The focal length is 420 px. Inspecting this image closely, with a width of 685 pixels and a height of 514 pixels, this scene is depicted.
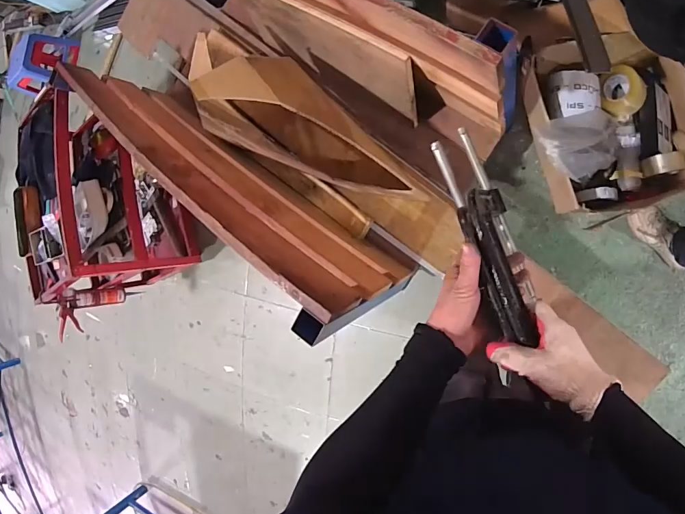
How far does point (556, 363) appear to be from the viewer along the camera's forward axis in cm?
40.6

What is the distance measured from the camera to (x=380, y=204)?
115.4 centimetres

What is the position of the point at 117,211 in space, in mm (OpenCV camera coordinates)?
(-845, -152, 1387)

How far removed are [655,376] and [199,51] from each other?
1.656 m

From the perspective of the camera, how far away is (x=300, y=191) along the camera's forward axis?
4.227 ft

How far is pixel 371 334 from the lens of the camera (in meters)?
1.470

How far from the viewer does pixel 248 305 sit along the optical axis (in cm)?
166.1

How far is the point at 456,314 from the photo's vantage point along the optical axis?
0.452 meters

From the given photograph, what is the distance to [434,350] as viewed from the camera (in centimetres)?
44.2

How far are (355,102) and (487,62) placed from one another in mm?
667

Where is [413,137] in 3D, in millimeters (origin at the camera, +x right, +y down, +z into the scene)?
(190, -337, 1142)

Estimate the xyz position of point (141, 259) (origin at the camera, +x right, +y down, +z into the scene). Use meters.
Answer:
(-0.739, 0.014, 1.400)

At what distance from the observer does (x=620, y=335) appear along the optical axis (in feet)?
3.102

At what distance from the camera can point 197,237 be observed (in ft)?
5.447
